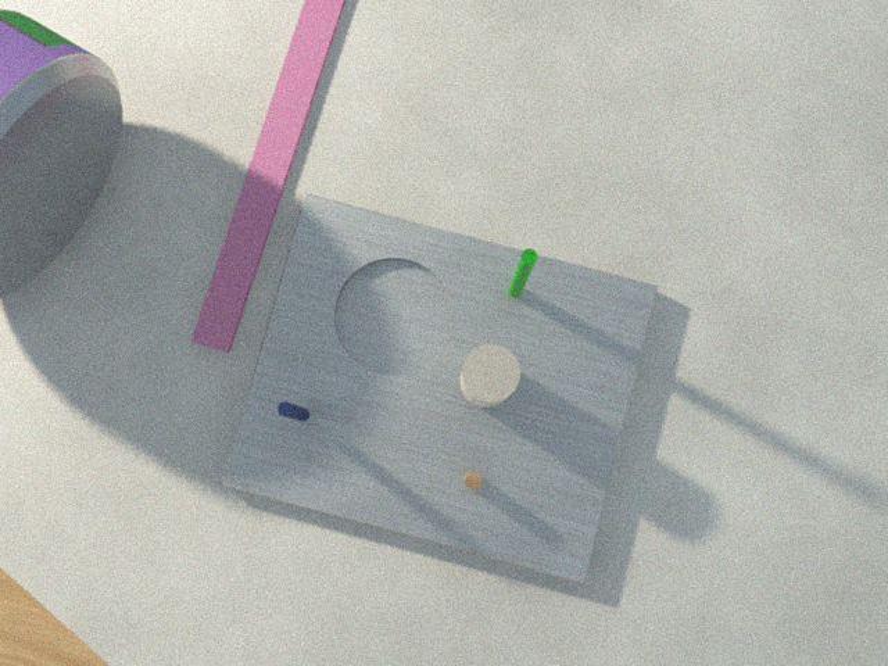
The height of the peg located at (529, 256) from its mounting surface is 61 mm.
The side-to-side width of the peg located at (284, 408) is 4 mm.
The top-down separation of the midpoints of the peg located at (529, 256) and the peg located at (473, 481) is 63 mm.
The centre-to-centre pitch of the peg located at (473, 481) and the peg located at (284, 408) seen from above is 58 mm.
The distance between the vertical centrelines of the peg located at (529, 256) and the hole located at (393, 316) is 41 mm.
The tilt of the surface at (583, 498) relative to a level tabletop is 0 deg.
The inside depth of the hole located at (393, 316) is 4 mm.
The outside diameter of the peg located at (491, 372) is 17 mm.
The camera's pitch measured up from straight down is 7 deg.
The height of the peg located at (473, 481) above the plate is 18 mm.
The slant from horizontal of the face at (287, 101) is 0 deg.
